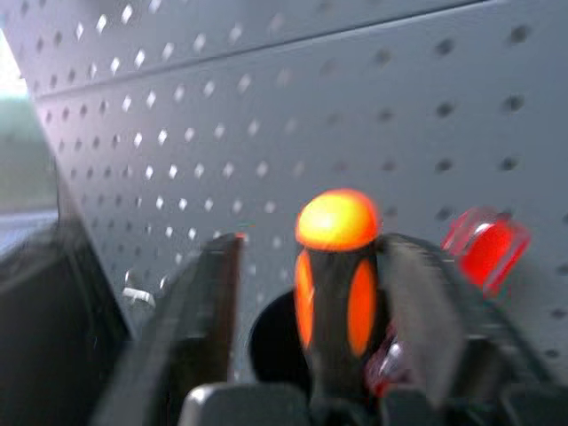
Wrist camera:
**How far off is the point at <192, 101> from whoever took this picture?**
20.8 cm

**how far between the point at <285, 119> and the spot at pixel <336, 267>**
11.4 cm

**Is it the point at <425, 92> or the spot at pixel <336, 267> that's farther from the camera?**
the point at <425, 92>

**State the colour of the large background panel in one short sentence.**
The panel is grey.

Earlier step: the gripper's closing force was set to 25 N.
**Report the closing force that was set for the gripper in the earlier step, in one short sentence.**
The closing force was set to 25 N.

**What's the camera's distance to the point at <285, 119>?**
18.8 cm

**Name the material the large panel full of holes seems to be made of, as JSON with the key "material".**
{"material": "metal"}

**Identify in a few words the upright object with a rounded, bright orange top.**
A black and orange tool handle

